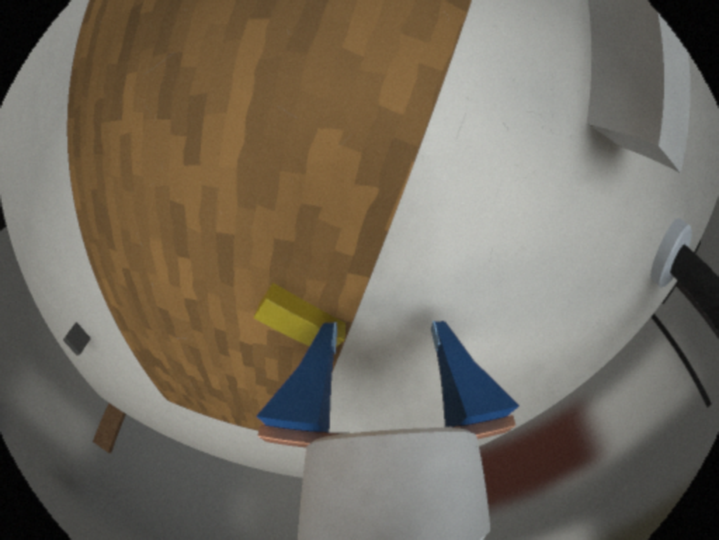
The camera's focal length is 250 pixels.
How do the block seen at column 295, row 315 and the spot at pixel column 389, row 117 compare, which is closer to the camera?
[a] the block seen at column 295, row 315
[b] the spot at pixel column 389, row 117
[b] the spot at pixel column 389, row 117
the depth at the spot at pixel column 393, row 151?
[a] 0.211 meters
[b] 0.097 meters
[b] 0.097 meters
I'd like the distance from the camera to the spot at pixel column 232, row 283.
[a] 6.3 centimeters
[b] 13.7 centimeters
[b] 13.7 centimeters
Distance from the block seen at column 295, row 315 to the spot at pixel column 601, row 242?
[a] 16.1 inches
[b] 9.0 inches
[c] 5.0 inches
[b] 9.0 inches
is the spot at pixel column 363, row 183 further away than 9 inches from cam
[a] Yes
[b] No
[b] No
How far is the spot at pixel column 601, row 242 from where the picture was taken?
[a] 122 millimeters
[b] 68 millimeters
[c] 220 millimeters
[a] 122 millimeters
